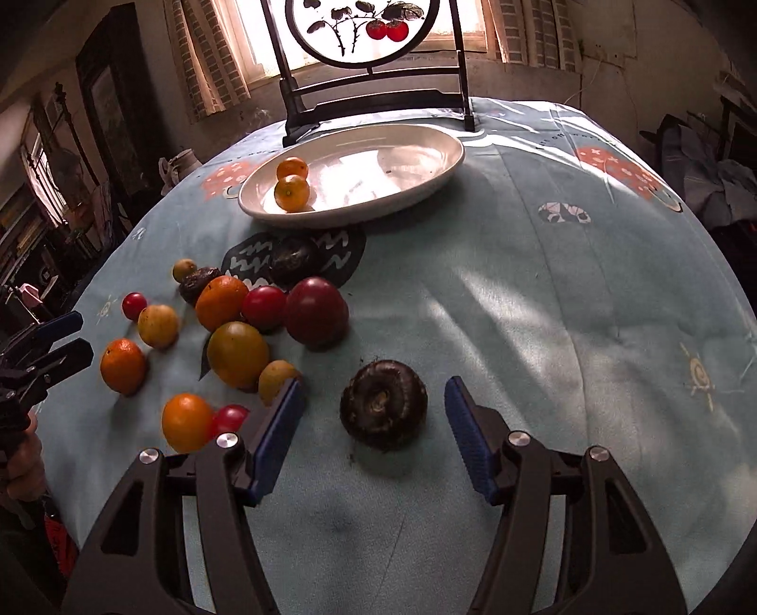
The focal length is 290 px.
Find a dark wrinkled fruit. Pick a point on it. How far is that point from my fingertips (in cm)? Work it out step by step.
Where the fingertips would meet: at (377, 388), depth ≈ 12.9 cm
Dark wrinkled fruit: at (383, 409), depth ≈ 12.1 cm
Forward = object depth − fingertip depth = 12.1 − 12.9 = -0.8 cm
Right of the fingertips ≈ 0.3 cm
Down from the fingertips ≈ 0.7 cm
Total distance = √(forward² + right² + down²) = √((-0.8)² + 0.3² + 0.7²) = 1.1 cm
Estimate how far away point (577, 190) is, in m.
0.224
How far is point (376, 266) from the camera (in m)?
0.212
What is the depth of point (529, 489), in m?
0.054
